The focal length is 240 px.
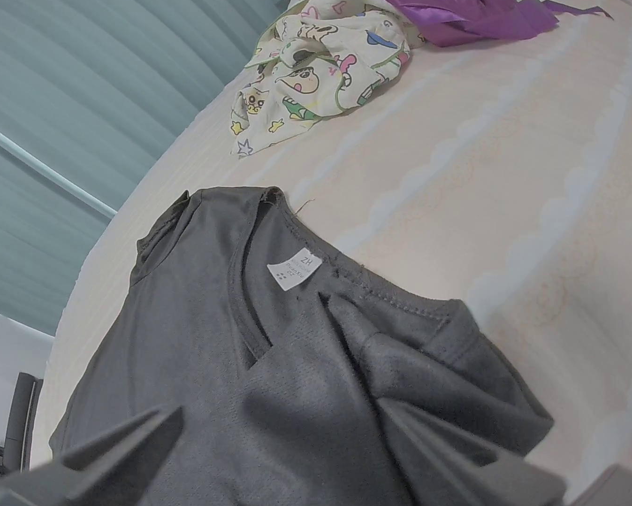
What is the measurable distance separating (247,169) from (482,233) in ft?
0.83

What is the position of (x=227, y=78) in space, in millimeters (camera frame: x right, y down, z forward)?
(-467, -1037, 1206)

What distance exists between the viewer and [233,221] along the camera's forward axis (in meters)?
0.22

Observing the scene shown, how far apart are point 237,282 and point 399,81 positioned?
246mm

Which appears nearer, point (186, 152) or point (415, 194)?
point (415, 194)

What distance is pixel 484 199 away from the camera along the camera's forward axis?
119 mm

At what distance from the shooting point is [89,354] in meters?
0.30

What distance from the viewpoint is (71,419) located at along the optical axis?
0.21 metres

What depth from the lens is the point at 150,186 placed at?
688mm

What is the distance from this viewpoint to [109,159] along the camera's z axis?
3.587ft

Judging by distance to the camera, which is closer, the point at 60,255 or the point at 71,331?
the point at 71,331

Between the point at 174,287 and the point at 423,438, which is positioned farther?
the point at 174,287

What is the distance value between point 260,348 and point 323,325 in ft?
0.16

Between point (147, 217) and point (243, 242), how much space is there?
446 mm

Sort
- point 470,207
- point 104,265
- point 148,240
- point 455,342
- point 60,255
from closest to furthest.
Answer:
point 455,342 → point 470,207 → point 148,240 → point 104,265 → point 60,255

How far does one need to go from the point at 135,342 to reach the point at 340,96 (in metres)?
0.34

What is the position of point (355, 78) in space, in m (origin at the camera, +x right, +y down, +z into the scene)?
(0.041, -0.161, 0.204)

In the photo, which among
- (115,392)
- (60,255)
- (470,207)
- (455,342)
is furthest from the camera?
(60,255)

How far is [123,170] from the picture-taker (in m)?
1.17

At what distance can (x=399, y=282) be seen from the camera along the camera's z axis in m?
0.12

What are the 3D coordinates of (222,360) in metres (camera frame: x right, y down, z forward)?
(-0.060, 0.070, 0.141)

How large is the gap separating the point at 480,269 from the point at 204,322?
0.18m

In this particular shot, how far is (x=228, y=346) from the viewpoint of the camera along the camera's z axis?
0.14 metres
